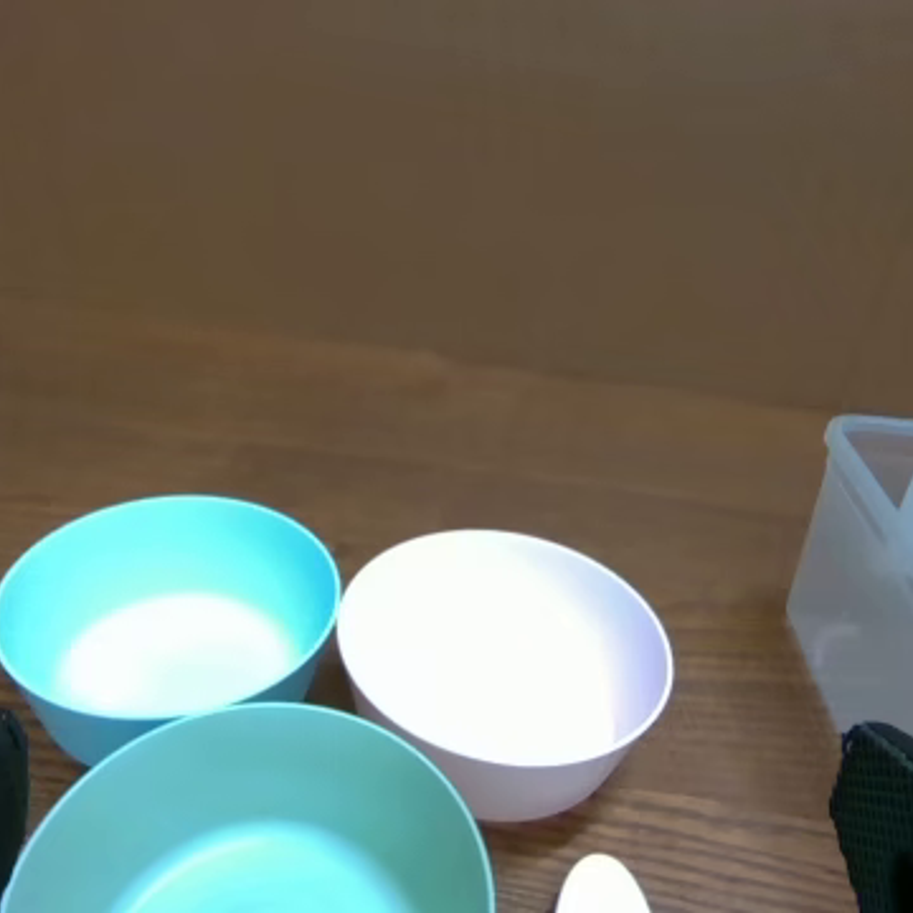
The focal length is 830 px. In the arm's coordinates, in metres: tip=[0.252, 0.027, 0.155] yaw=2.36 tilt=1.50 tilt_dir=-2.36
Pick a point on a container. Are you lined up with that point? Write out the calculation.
Container: pixel (505, 655)
Going straight down, the gripper lands: below the picture
Offset right in the picture: about 0.048 m
Offset up in the picture: about 0.190 m
Picture right, in the arm's axes = (cos(yaw), sin(yaw)) = (cos(2.36), sin(2.36)) = (-0.710, 0.704)
Picture up, in the arm's axes = (-sin(yaw), cos(yaw)) = (-0.704, -0.710)
Move = offset right * picture right + offset up * picture up = 0.048 * (-0.710, 0.704) + 0.190 * (-0.704, -0.710) = (-0.168, -0.101) m
Goal = tip + move = (0.252, 0.027) + (-0.168, -0.101) = (0.084, -0.074) m
Distance to move = sqrt((-0.168)^2 + (-0.101)^2) = 0.196 m
Lined up (within 0.02 m)? 0.196 >= 0.02, so no
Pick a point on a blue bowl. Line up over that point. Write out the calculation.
Blue bowl: pixel (270, 807)
Going straight down, the gripper lands: below the picture
Offset right in the picture: about -0.034 m
Offset up in the picture: about 0.103 m
Picture right, in the arm's axes = (cos(yaw), sin(yaw)) = (cos(2.36), sin(2.36)) = (-0.710, 0.704)
Picture up, in the arm's axes = (-sin(yaw), cos(yaw)) = (-0.704, -0.710)
Move = offset right * picture right + offset up * picture up = -0.034 * (-0.710, 0.704) + 0.103 * (-0.704, -0.710) = (-0.048, -0.097) m
Goal = tip + move = (0.252, 0.027) + (-0.048, -0.097) = (0.204, -0.070) m
Distance to move = sqrt((-0.048)^2 + (-0.097)^2) = 0.108 m
Lined up before the move (within 0.02 m)? 0.108 >= 0.02, so no
